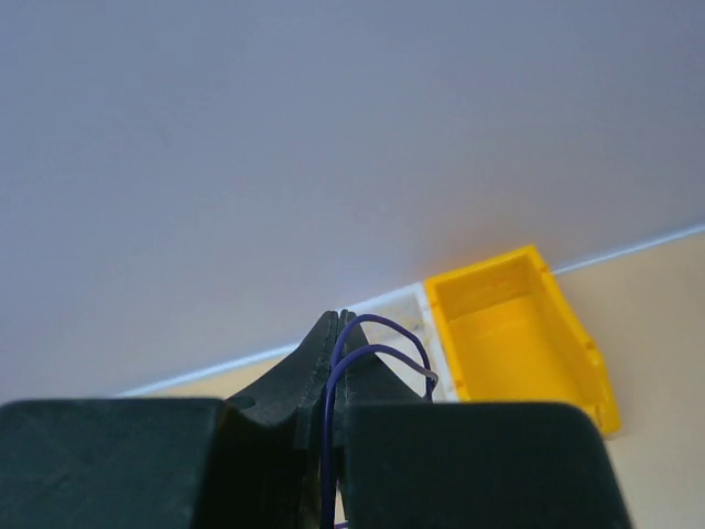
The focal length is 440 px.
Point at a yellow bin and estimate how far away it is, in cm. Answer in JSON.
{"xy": [514, 341], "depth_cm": 46.5}
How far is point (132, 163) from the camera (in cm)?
35.1
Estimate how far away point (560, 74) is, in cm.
31.9
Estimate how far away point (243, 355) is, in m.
0.593
